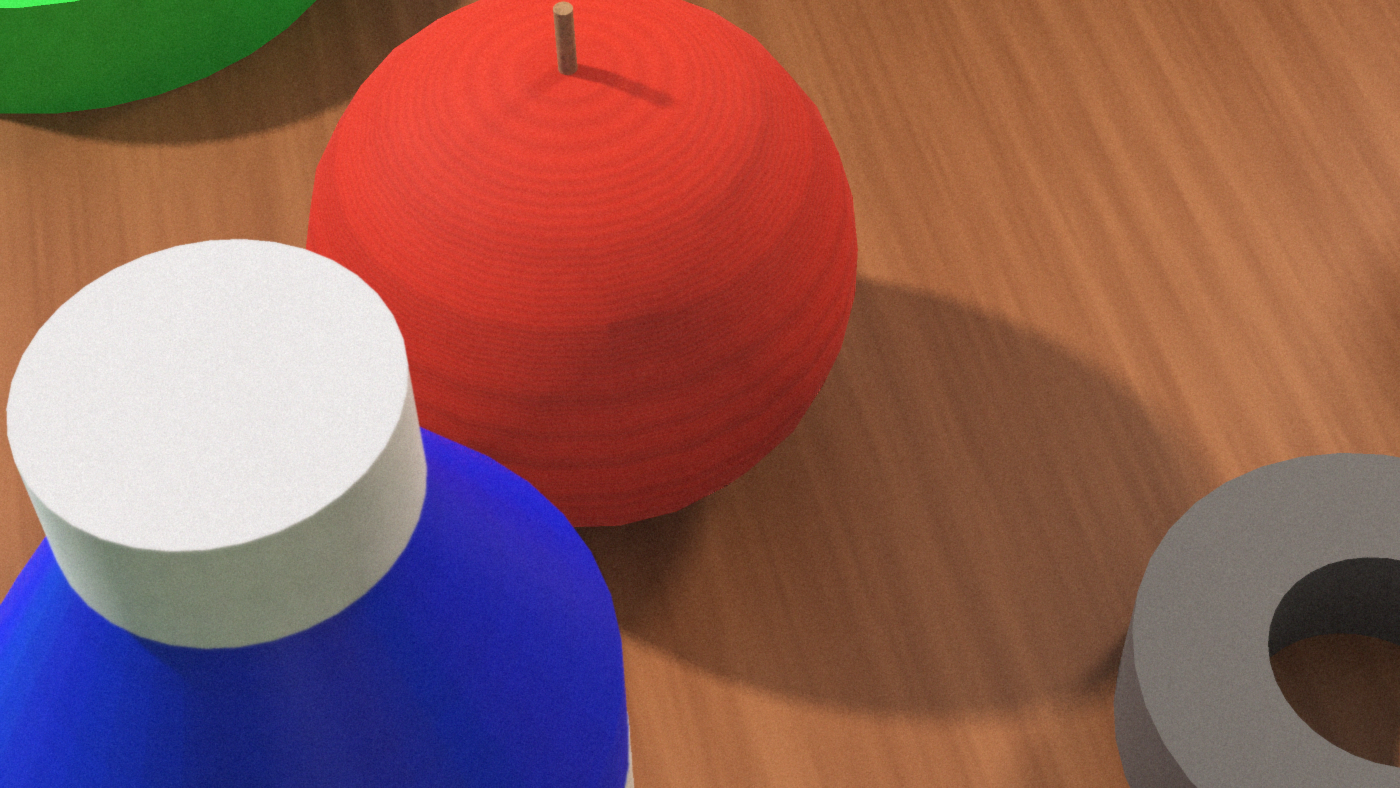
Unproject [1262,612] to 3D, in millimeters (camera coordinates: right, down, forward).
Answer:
(74, 29, 296)

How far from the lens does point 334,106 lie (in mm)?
384

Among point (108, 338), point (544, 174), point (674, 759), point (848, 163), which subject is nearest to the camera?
point (108, 338)

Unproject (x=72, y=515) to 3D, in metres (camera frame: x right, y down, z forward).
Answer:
(-0.045, 0.009, 0.161)

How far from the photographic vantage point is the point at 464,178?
11.06 inches

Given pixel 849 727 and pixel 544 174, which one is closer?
pixel 544 174

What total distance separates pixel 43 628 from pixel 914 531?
168mm

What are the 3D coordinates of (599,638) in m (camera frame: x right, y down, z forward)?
(-0.009, 0.022, 0.200)

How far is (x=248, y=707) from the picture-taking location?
17.4 centimetres

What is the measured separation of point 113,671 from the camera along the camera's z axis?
17.6 cm

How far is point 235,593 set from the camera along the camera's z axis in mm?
164

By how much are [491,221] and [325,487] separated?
119mm

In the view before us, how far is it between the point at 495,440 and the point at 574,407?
0.012 m

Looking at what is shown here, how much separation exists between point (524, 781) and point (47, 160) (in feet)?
0.735

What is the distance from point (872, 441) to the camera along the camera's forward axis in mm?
338

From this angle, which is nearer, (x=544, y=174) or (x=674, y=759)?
(x=544, y=174)

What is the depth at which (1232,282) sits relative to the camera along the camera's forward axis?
0.357 metres

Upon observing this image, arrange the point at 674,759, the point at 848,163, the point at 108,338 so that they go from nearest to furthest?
the point at 108,338 < the point at 674,759 < the point at 848,163

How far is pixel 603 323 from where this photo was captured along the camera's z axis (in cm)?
27.8

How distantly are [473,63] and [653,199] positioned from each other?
0.032 metres

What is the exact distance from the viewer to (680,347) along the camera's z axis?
0.282 m

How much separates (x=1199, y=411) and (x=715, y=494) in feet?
0.247

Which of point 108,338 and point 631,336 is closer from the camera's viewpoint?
point 108,338
